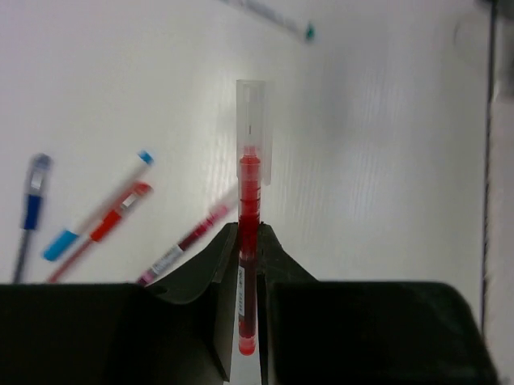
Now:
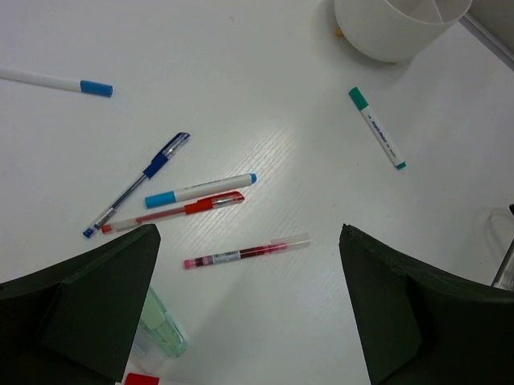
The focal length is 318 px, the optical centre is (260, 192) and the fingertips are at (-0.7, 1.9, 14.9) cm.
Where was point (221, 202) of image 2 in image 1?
[129, 205]
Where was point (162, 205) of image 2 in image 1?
[65, 248]
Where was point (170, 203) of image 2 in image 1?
[73, 241]
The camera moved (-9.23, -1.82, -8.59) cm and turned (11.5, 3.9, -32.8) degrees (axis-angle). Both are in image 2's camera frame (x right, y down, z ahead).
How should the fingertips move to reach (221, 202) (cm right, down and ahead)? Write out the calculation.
In image 1: (129, 205)
Lens distortion: small
With the camera's turn undone = (129, 205) rotated by (-11.5, -3.9, 32.8) degrees = (100, 185)
Parallax in x = 100 - 221 = -121 px
Pixels from centre = 100 - 260 = -160 px
Depth = (focal length · move right - pixels from centre · move ahead) / parallax = (318 · (-9.23) - (-160) · (-8.59)) / (-121) = (-2935.14 - 1374.4) / (-121) = -4309.54 / (-121) = 35.6 cm
Right of the camera = (x - centre x) · depth / focal length = (221 - 260) · 35.6 / 318 = -4.4 cm
Down from the camera = (y - centre y) · depth / focal length = (202 - 192) · 35.6 / 318 = 1.1 cm
From the fingertips = (right, down, depth) - fingertips = (-4.4, 1.1, 35.6) - (-0.7, 1.9, 14.9) = (-3.7, -0.8, 20.7) cm
Would the fingertips close on that exact spot? no
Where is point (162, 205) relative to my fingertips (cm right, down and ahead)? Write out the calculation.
In image 1: (65, 248)
Lens distortion: small
With the camera's turn undone = (65, 248) rotated by (-11.5, -3.9, 32.8) degrees = (13, 185)
Parallax in x = 13 - 162 = -149 px
Pixels from centre = 13 - 260 = -247 px
Depth = (focal length · move right - pixels from centre · move ahead) / parallax = (318 · (-9.23) - (-247) · (-8.59)) / (-149) = (-2935.14 - 2121.73) / (-149) = -5056.87 / (-149) = 33.9 cm
Right of the camera = (x - centre x) · depth / focal length = (162 - 260) · 33.9 / 318 = -10.4 cm
Down from the camera = (y - centre y) · depth / focal length = (205 - 192) · 33.9 / 318 = 1.4 cm
From the fingertips = (right, down, depth) - fingertips = (-10.4, 1.4, 33.9) - (-0.7, 1.9, 14.9) = (-9.7, -0.5, 19.0) cm
Would the fingertips close on that exact spot? no
